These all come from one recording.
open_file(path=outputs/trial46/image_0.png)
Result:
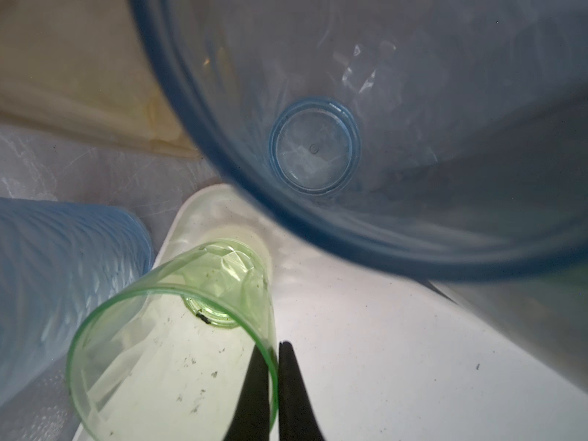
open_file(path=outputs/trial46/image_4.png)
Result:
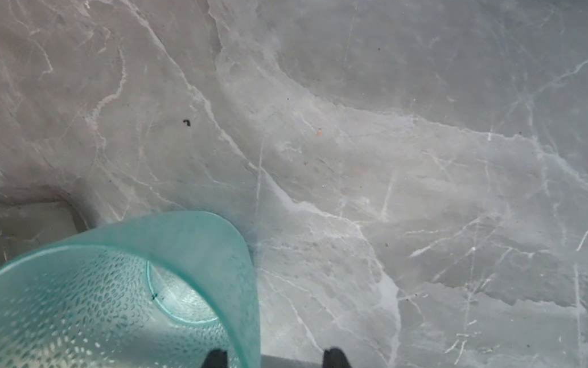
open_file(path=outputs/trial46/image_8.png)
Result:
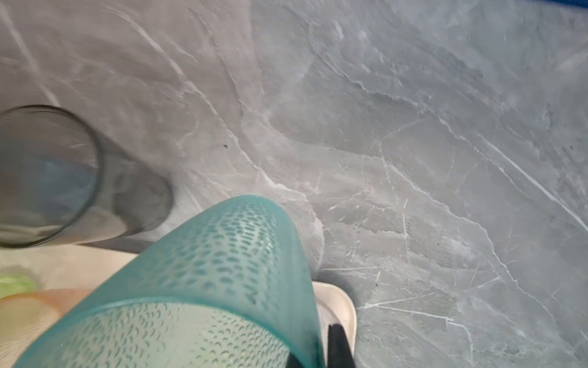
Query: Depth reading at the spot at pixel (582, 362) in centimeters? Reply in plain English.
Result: The camera depth at the spot at pixel (582, 362) is 29.8 centimeters.
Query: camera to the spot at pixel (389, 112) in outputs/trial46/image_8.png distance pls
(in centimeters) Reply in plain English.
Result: From the lens, the spot at pixel (389, 112) in outputs/trial46/image_8.png is about 34.7 centimeters away.
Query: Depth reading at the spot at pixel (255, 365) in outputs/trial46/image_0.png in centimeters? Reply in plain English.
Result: The distance from the camera to the spot at pixel (255, 365) in outputs/trial46/image_0.png is 8.1 centimeters.
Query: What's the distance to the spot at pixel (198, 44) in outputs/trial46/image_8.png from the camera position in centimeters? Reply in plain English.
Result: The distance between the lens and the spot at pixel (198, 44) in outputs/trial46/image_8.png is 36.4 centimeters.
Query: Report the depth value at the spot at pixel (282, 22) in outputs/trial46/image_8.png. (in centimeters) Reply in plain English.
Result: Measured from the camera, the spot at pixel (282, 22) in outputs/trial46/image_8.png is 36.8 centimeters away.
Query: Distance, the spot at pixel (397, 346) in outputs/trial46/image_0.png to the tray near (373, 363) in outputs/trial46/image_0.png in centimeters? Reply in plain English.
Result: A straight line from the spot at pixel (397, 346) in outputs/trial46/image_0.png to the tray near (373, 363) in outputs/trial46/image_0.png would be 1.9 centimeters long.
